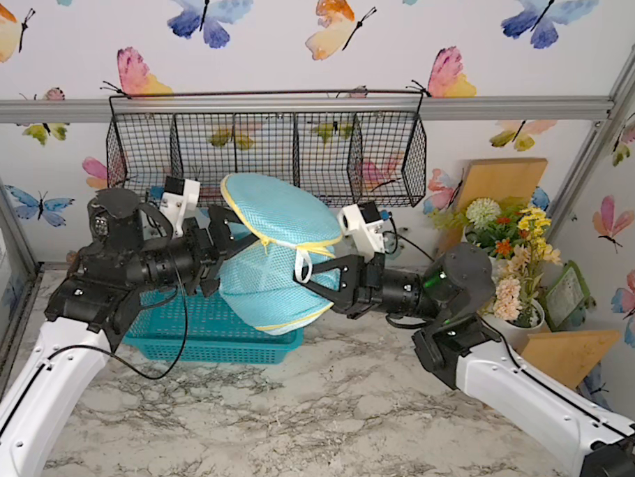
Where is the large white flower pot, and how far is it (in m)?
(499, 221), 0.998 m
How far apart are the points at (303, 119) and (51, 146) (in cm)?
49.4
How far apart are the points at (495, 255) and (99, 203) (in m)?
0.751
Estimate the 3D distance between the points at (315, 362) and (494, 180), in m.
0.499
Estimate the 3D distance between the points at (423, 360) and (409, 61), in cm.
57.3
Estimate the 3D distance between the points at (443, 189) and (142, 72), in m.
0.644
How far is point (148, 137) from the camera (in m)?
0.979
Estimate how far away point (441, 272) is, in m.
0.595
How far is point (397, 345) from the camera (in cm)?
109.6
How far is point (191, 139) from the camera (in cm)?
98.5
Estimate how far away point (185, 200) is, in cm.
67.2
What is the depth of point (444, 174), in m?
1.084
